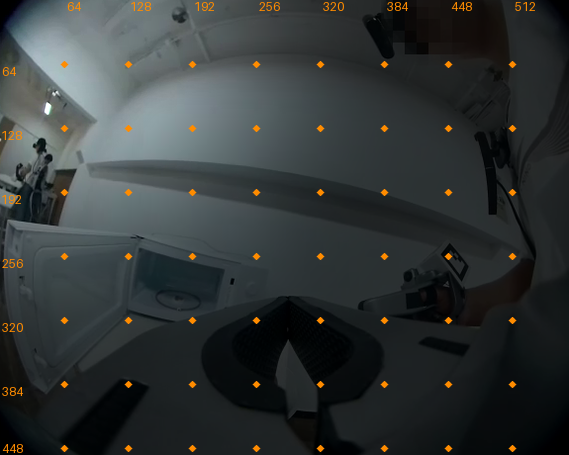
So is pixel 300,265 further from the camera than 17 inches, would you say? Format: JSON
{"answer": true}
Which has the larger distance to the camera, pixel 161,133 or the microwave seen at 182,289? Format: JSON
{"answer": "pixel 161,133"}
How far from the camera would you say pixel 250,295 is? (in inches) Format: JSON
{"answer_in": 18.2}
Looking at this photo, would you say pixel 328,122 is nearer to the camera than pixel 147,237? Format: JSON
{"answer": false}
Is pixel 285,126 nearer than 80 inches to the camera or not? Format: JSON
{"answer": true}
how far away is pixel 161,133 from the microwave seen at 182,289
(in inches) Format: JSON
{"answer_in": 49.0}
